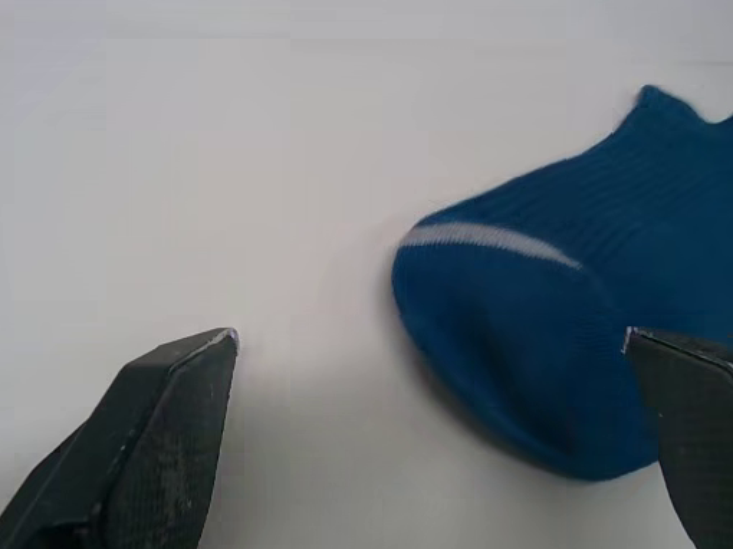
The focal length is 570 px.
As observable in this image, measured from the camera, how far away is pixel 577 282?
5.89 inches

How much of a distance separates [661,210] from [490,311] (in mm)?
100

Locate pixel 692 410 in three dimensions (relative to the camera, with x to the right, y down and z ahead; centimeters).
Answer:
(4.6, 1.9, 7.8)

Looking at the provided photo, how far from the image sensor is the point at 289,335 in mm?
124

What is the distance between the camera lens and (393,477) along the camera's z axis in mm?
110

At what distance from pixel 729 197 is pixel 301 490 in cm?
20.2

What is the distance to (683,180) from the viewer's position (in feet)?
0.705

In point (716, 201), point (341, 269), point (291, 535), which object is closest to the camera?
point (291, 535)

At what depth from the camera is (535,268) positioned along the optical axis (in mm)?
150

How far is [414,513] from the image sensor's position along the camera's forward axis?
0.106 meters

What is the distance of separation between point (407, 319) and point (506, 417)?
0.031 meters

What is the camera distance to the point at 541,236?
16.4 centimetres

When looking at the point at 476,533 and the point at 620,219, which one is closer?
the point at 476,533

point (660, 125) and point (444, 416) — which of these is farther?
point (660, 125)

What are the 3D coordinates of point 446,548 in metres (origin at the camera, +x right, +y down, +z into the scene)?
(0.015, 0.051, 0.103)

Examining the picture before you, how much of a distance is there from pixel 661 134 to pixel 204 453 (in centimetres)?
23.2

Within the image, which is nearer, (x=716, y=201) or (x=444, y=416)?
(x=444, y=416)

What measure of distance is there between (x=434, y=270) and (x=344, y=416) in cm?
4.4

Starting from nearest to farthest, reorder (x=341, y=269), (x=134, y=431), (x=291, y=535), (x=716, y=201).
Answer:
1. (x=134, y=431)
2. (x=291, y=535)
3. (x=341, y=269)
4. (x=716, y=201)

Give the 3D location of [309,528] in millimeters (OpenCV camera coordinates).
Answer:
(-10, 45, 99)

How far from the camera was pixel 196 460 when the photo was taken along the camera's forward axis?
78mm

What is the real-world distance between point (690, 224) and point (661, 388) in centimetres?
13.2

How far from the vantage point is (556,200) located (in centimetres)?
18.0
